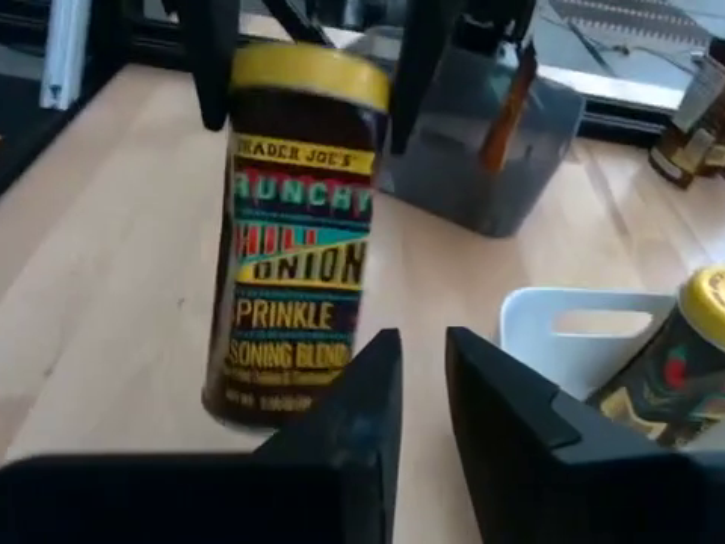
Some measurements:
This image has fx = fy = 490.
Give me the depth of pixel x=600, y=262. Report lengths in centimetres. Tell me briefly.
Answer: Relative to the camera, pixel x=600, y=262 sits at a depth of 39.2cm.
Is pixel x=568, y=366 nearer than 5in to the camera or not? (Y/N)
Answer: N
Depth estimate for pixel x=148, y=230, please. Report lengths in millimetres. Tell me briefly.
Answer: Pixel x=148, y=230 appears at a camera distance of 342mm.
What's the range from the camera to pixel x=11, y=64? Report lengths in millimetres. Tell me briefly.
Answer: Pixel x=11, y=64 sits 463mm from the camera.
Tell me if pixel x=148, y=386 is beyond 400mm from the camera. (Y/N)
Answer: N
